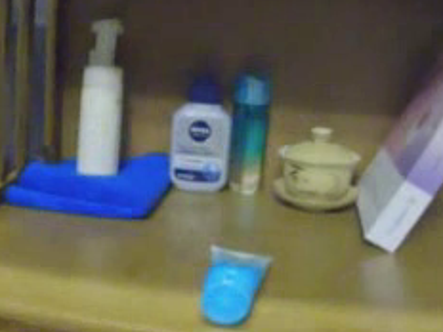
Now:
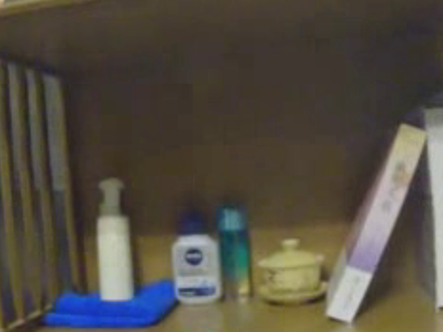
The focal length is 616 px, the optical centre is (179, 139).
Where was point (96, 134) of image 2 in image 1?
out of view
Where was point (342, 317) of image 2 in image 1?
[384, 244]
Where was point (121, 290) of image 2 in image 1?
[103, 163]
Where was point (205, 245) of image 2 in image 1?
[215, 118]
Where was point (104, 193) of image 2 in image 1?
[96, 37]
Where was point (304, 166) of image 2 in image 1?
[349, 40]
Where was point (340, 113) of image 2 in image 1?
out of view
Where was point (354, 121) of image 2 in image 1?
out of view
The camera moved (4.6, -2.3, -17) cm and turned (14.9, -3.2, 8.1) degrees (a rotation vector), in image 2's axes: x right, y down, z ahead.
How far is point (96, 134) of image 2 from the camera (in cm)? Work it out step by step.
Match in image 1: out of view, so can't triangulate
Depth by eye ≈ 87.4 cm
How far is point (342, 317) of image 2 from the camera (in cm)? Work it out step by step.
Match in image 1: (384, 244)
Lens distortion: too large to triangulate
Depth by eye ≈ 61.1 cm
